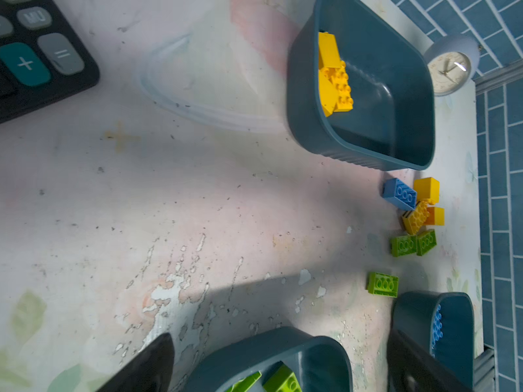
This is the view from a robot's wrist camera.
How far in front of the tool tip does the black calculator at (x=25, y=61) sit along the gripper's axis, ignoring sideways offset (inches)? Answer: 4.4 inches
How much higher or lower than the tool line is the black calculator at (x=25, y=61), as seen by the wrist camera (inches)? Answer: up 4.2 inches
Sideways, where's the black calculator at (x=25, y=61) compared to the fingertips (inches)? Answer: left 6.5 inches
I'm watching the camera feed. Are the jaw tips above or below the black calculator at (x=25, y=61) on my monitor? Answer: below
